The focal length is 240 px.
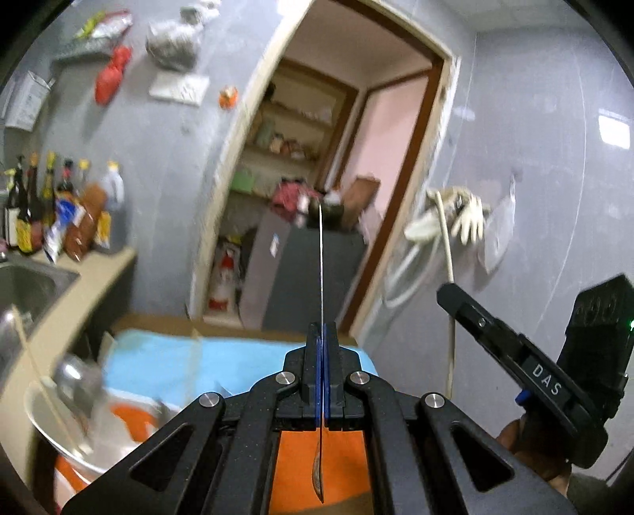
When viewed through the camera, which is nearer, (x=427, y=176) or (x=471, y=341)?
(x=471, y=341)

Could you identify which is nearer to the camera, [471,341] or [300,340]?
[300,340]

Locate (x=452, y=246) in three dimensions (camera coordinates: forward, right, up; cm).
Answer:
(85.1, 52.8, 8.2)

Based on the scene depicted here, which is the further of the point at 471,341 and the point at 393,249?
the point at 393,249

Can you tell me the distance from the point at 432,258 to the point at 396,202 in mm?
297

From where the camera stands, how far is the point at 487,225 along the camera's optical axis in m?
0.665

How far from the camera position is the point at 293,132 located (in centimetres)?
186.6

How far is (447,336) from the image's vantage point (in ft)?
2.607

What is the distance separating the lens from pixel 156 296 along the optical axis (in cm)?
68.4

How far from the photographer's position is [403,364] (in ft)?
3.139

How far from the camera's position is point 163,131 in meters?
0.508

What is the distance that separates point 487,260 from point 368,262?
552 mm

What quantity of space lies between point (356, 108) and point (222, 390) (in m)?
2.193

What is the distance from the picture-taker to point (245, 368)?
1.171 ft

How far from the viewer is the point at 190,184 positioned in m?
0.608

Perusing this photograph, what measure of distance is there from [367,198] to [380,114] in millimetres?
720

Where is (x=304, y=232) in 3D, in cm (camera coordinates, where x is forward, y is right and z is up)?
(118.1, -6.7, 17.1)
